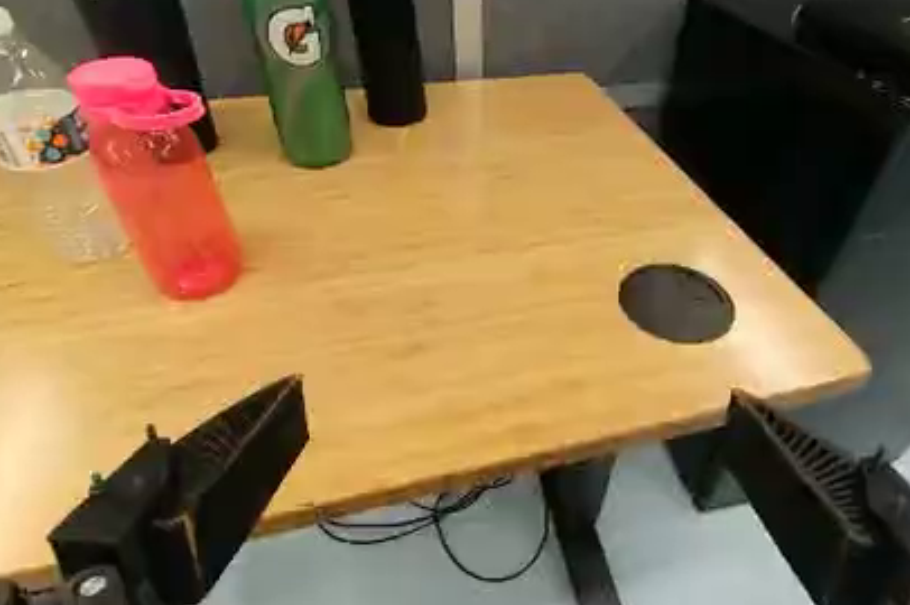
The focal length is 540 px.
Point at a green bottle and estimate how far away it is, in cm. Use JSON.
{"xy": [303, 68], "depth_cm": 51.5}
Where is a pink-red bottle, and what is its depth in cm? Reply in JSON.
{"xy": [169, 193], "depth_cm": 36.3}
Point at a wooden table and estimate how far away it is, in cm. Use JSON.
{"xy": [451, 220], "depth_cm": 51.9}
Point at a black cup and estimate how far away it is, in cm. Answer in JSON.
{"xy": [144, 39], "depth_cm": 50.4}
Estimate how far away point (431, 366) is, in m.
0.379
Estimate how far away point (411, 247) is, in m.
0.485
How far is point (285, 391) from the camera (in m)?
0.168
